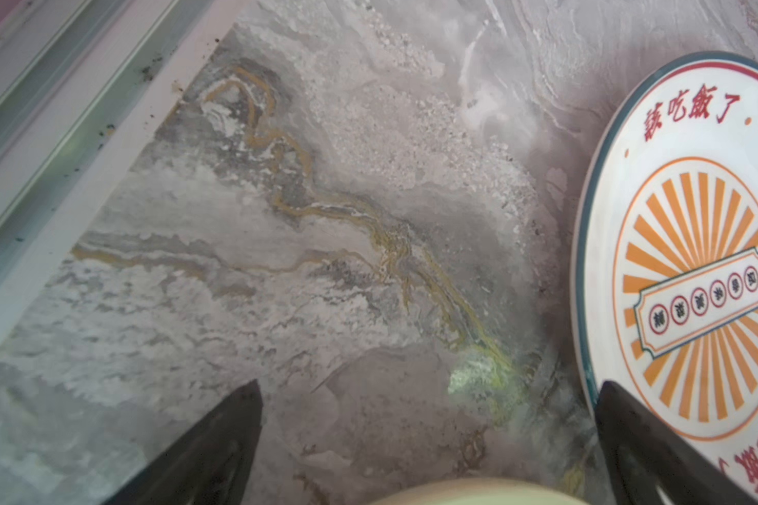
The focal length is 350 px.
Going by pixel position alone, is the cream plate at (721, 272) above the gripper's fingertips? yes
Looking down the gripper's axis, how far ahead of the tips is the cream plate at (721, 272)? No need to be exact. 8 cm
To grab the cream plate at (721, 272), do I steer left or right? right
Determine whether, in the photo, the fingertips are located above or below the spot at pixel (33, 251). below
